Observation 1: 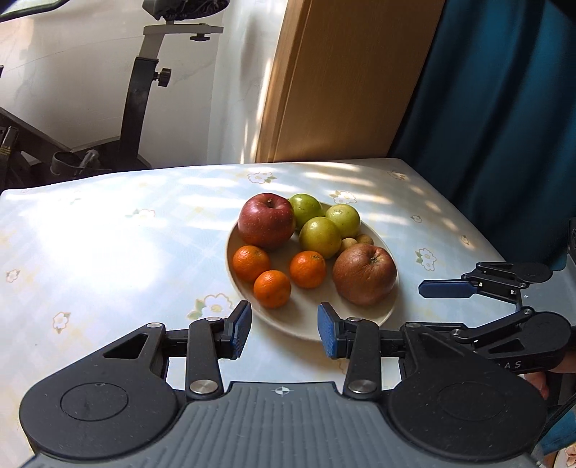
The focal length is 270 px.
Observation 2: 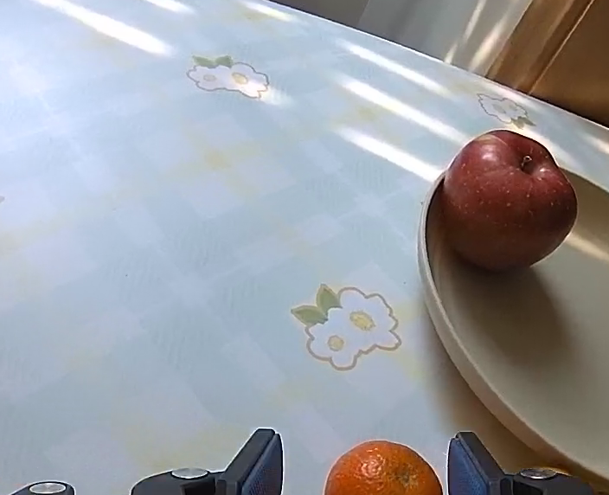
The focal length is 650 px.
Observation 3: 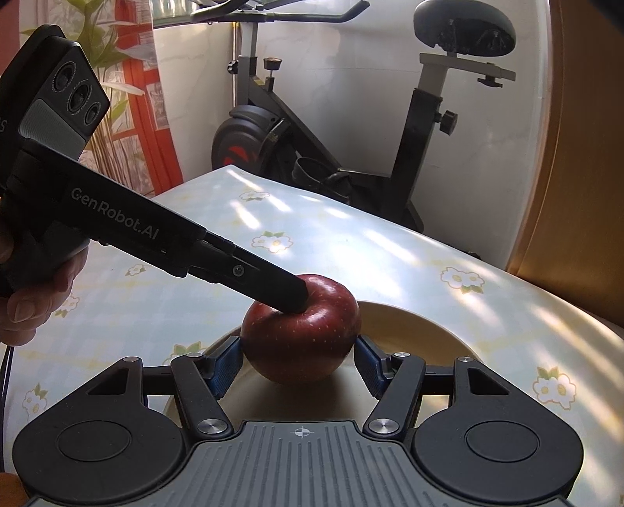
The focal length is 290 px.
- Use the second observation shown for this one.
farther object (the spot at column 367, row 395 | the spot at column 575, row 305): the spot at column 575, row 305
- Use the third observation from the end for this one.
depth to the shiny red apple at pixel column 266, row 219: 26.4 centimeters
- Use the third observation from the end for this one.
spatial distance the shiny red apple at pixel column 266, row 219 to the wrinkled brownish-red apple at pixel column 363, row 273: 10.7 centimeters
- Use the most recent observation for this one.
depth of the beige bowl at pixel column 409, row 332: 18.2 centimeters
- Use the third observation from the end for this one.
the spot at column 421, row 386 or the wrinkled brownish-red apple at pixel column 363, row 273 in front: the spot at column 421, row 386
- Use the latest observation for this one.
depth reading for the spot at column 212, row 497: 3.7 centimeters
